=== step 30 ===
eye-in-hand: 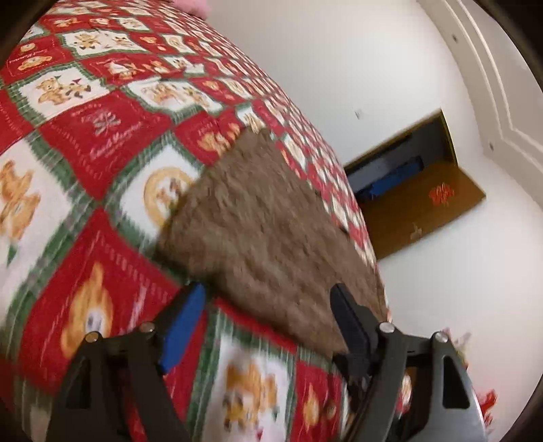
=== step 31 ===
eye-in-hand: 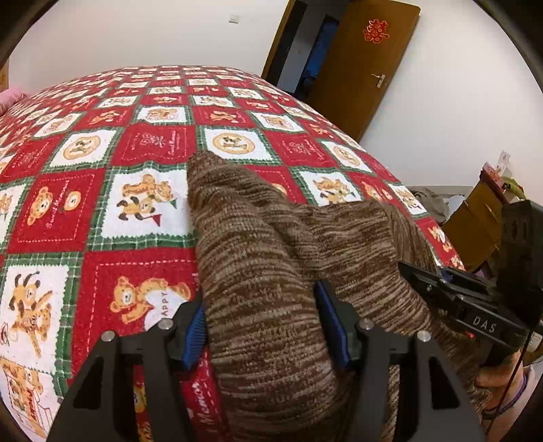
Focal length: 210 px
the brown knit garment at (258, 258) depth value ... 9.9 cm
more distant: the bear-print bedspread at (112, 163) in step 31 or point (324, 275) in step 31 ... the bear-print bedspread at (112, 163) in step 31
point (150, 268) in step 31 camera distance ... 11.6 cm
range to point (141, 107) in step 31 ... 28.6 cm
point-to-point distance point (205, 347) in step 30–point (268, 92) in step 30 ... 69.1 cm
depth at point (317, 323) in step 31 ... 8.8 cm
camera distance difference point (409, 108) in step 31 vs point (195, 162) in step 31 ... 114.9 cm
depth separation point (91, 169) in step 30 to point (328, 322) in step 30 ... 11.4 cm
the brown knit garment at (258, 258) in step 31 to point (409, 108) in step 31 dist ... 211.8 cm
